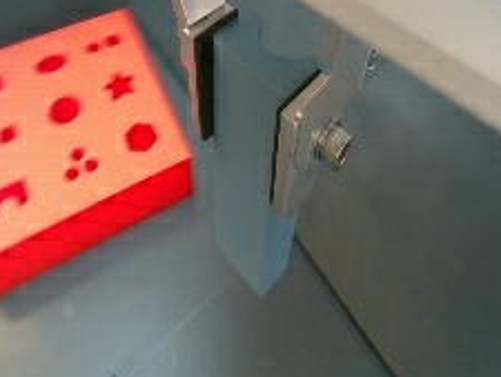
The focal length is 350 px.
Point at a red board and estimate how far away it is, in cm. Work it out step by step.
Pixel: (70, 139)
Edge pixels: (5, 49), (91, 245)
Span in pixels = √((91 - 5)² + (245 - 49)²) = 214 px
Physical span ≈ 23.2 cm
Distance = focal length × physical span / span in pixels = 350 × 23.2 / 214 = 37.9 cm
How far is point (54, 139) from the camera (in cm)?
37.4
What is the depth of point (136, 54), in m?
0.439
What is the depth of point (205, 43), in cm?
12.9
